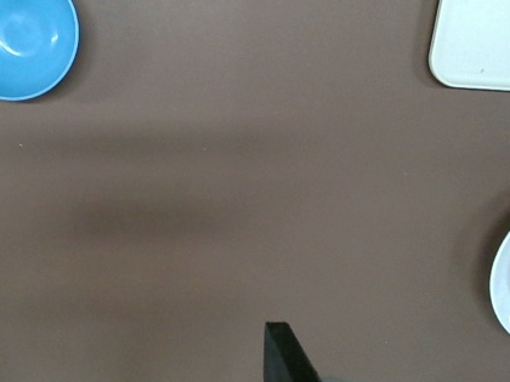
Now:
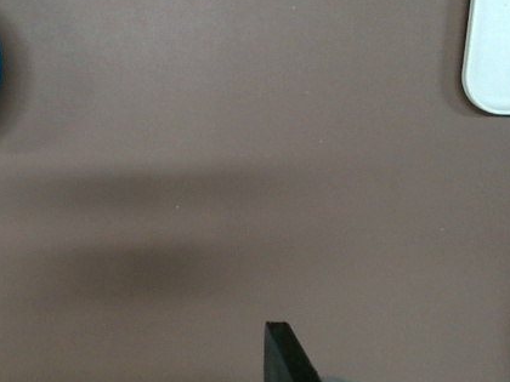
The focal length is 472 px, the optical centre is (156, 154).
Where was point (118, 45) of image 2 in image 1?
[165, 22]
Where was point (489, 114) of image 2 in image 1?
[447, 87]
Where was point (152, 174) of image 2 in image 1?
[186, 123]
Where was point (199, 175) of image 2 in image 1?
[222, 125]
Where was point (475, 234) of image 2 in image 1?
[430, 178]
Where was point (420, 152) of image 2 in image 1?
[393, 113]
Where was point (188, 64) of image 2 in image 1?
[218, 39]
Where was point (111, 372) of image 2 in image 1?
[147, 273]
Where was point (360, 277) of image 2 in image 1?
[340, 207]
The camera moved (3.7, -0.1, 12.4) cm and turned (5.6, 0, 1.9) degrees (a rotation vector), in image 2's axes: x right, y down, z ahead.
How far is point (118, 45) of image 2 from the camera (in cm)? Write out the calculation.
Same point in image 1: (165, 22)
Lens distortion: small
Without the rotation = (165, 22) rotated by (-5.6, 0, -1.9) degrees = (161, 70)
Shift in x = 161 - 118 = 43 px
Pixels from centre = 161 - 156 = 5 px
Depth = (focal length · move right - pixels from centre · move ahead) / shift = (472 · 3.7 - 5 · 12.4) / 43 = (1746.4 - 62) / 43 = 1684.4 / 43 = 39.2 cm
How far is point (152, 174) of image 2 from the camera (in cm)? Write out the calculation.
Same point in image 1: (186, 123)
Lens distortion: small
Without the rotation = (186, 123) rotated by (-5.6, 0, -1.9) degrees = (186, 168)
Shift in x = 186 - 152 = 34 px
Pixels from centre = 186 - 156 = 30 px
Depth = (focal length · move right - pixels from centre · move ahead) / shift = (472 · 3.7 - 30 · 12.4) / 34 = (1746.4 - 372) / 34 = 1374.4 / 34 = 40.4 cm
